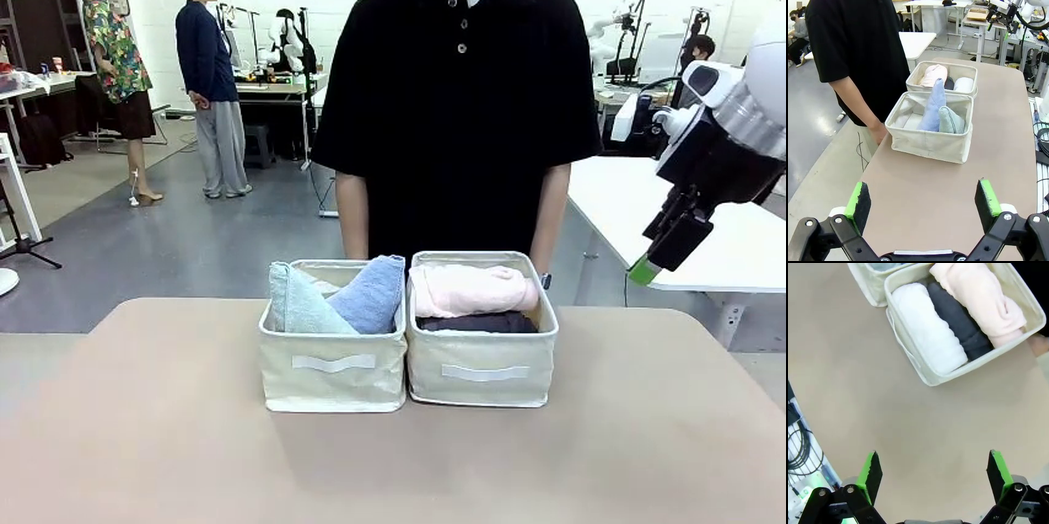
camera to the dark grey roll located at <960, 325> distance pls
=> approximately 37.8 cm
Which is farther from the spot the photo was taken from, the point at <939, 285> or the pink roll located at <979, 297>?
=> the point at <939, 285>
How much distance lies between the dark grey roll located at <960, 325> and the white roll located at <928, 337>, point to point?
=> approximately 7.5 cm
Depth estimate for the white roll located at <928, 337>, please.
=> approximately 35.8 cm
